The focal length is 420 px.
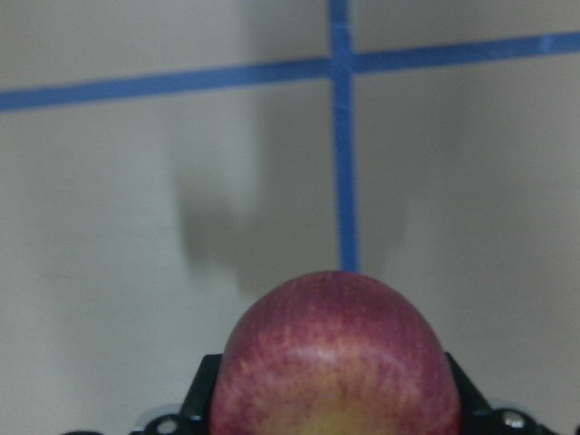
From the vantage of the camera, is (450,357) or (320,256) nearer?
(450,357)

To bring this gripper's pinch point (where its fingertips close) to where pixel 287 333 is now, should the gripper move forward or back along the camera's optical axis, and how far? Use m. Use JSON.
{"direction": "back", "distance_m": 0.033}

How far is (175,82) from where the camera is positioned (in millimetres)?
205

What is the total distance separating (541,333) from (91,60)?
0.275m

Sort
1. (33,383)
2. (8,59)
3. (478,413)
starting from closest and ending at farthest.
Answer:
(478,413)
(8,59)
(33,383)

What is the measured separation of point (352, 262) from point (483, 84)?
0.365 ft

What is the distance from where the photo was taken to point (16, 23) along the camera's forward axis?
0.197m

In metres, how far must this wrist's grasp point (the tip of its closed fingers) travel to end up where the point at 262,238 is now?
0.081

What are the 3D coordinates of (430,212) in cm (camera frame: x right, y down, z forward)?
(7.2, -0.4, 22.0)

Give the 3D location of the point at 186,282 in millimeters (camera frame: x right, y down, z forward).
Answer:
(-56, 33, 223)

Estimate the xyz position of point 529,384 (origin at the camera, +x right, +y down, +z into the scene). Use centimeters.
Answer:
(13.4, 9.4, 23.7)

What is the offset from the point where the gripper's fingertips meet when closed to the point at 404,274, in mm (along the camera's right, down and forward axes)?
(47, -28, 64)

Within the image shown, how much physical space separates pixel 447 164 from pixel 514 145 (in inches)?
1.42

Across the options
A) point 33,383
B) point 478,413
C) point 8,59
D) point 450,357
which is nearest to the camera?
point 478,413

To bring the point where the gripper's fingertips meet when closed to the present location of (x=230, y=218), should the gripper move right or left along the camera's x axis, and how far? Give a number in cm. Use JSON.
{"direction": "left", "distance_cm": 4.4}

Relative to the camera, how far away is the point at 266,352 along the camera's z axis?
12.5 centimetres

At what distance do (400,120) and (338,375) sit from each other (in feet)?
0.451

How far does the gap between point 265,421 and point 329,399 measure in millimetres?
19

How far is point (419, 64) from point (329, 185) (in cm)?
7.4

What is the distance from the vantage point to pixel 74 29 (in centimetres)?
19.9

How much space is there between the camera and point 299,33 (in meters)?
0.204

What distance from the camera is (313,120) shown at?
0.211m

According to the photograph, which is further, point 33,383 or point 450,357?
point 33,383

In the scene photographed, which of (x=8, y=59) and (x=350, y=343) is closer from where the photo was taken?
(x=350, y=343)

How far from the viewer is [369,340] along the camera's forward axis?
0.124m

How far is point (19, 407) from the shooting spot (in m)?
0.230

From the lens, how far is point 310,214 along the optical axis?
0.716ft
